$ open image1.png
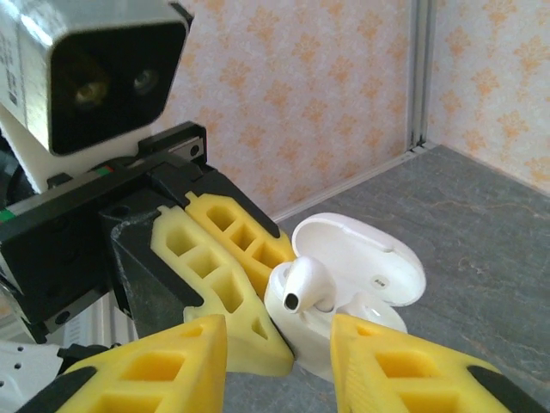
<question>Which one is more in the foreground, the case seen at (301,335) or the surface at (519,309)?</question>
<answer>The closer one is the case seen at (301,335).</answer>
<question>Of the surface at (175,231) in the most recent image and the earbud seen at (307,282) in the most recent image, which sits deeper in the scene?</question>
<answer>My answer is the surface at (175,231) in the most recent image.</answer>
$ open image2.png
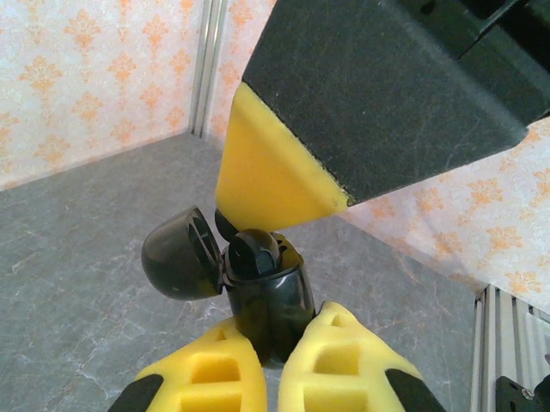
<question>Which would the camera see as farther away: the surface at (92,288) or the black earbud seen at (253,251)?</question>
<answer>the surface at (92,288)</answer>
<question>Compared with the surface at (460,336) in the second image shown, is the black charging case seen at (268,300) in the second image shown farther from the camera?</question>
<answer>no</answer>
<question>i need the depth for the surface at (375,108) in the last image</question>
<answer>I'd say 0.065 metres.</answer>
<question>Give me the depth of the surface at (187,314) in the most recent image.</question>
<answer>Roughly 0.427 metres from the viewpoint.</answer>
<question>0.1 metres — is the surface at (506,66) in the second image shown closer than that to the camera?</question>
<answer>yes</answer>
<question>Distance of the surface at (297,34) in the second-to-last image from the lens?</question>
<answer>0.600 metres or so.</answer>
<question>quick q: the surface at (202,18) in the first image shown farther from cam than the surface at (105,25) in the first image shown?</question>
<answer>yes</answer>
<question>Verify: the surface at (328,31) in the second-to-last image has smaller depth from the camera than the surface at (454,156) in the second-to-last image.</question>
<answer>yes</answer>
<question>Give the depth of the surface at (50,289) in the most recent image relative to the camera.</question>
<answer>The camera is 0.404 metres from the surface at (50,289) in the most recent image.</answer>
